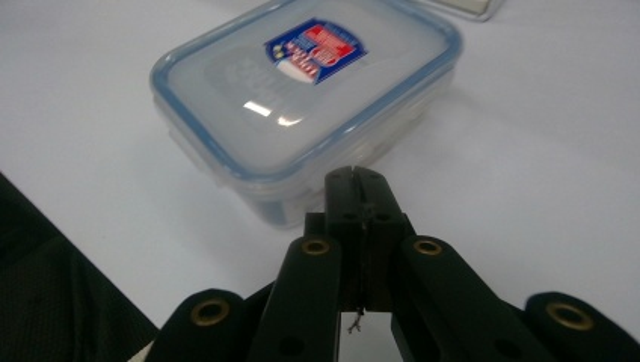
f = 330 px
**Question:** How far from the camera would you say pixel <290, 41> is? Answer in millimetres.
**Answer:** about 149 millimetres

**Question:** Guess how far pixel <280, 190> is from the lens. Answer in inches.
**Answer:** about 4.7 inches

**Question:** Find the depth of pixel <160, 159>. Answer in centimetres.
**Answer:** about 18.2 centimetres

